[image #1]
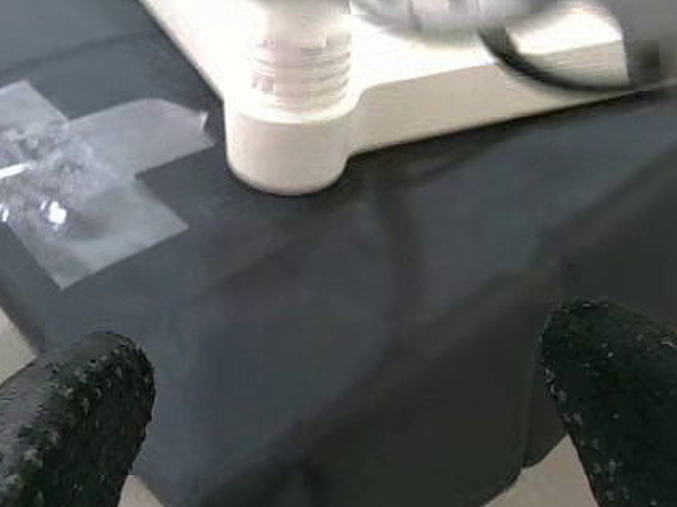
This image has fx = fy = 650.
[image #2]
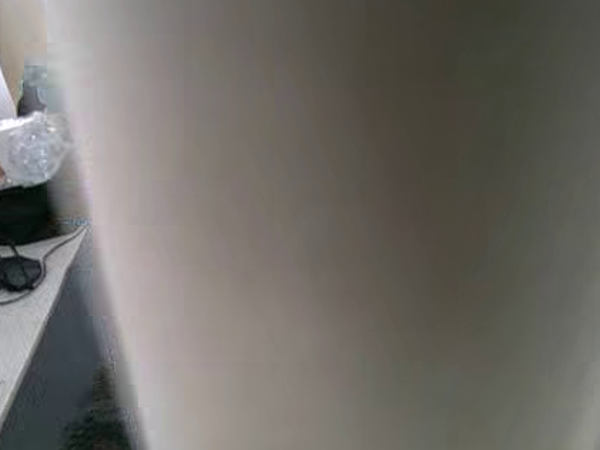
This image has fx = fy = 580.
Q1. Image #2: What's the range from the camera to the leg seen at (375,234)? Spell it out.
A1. fifty-one millimetres

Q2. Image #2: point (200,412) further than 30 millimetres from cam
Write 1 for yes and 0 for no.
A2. 1

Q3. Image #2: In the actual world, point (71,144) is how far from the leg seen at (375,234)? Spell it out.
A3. thirty-five millimetres

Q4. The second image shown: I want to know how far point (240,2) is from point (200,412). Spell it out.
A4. forty-four millimetres

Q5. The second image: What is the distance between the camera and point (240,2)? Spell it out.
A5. forty-eight millimetres

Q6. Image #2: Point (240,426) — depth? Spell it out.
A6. sixty-four millimetres

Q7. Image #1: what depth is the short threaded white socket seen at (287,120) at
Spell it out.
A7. two hundred fifty-four millimetres

